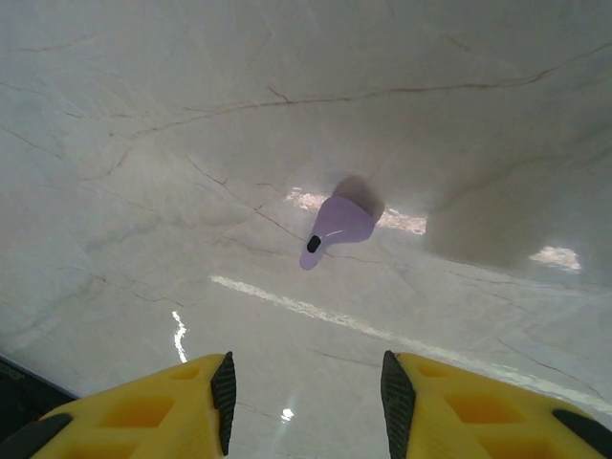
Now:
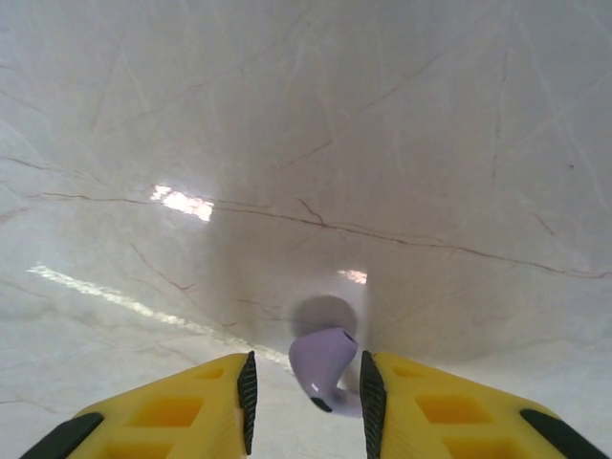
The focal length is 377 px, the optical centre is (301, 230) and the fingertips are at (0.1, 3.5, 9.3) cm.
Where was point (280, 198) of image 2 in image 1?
[255, 90]
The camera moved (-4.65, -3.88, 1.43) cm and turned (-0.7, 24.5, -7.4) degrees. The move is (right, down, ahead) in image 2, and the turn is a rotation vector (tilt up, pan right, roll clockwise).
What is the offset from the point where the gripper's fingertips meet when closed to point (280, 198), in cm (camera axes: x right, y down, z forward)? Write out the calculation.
Same point in image 1: (255, 90)
Lens distortion: small
With the camera's turn undone = (255, 90) rotated by (0.7, -24.5, 7.4) degrees = (94, 46)
Parallax in x = 94 - 280 = -186 px
Pixels from centre = 94 - 301 = -207 px
Depth = (focal length * move right - pixels from centre * move ahead) / parallax = (377 * (-4.65) - (-207) * 1.43) / (-186) = (-1753.05 - (-296.01)) / (-186) = -1457.04 / (-186) = 7.8 cm
Right of the camera = (x - centre x) * depth / focal length = (280 - 301) * 7.8 / 377 = -0.4 cm
Down from the camera = (y - centre y) * depth / focal length = (198 - 230) * 7.8 / 377 = -0.7 cm
Offset = (right, down, depth) - fingertips = (-0.4, -0.7, 7.8) - (0.1, 3.5, 9.3) = (-0.5, -4.2, -1.5) cm
Between the fingers? no
